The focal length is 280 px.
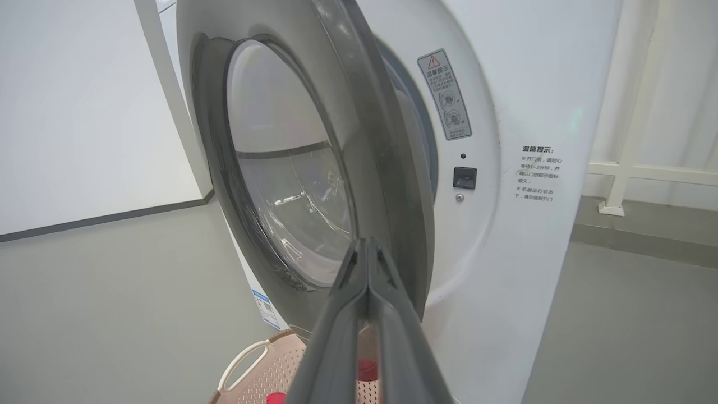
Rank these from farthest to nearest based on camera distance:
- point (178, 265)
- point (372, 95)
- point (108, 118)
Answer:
point (108, 118) → point (178, 265) → point (372, 95)

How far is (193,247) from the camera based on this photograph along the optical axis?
1069 mm

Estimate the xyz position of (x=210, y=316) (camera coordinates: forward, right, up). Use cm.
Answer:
(71.8, -39.3, -30.6)

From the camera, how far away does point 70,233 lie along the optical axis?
1.30 meters

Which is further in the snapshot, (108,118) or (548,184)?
(108,118)

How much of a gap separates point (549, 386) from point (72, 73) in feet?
6.16

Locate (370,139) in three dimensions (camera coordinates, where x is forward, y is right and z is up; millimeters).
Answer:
(119, 5, 26)

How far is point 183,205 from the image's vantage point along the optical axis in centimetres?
142.5

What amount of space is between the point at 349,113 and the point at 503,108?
14.4 cm

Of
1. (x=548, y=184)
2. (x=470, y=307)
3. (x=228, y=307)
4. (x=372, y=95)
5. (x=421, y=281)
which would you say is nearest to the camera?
(x=372, y=95)

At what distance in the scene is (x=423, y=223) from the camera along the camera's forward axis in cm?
13.0

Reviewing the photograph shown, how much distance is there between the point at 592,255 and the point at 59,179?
2.15m

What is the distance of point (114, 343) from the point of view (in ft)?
2.16

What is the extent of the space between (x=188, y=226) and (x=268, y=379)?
3.453ft

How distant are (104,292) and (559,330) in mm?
1278

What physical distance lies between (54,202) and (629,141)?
2287mm

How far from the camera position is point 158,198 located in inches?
52.69

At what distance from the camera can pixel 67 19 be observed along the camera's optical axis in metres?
1.02

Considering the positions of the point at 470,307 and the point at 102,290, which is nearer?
the point at 470,307

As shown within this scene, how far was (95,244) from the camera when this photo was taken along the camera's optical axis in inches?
46.41

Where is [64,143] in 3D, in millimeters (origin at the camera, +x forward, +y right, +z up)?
(1182, -1340, 259)

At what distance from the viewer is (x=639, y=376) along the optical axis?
0.46 meters

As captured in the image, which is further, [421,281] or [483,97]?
[483,97]
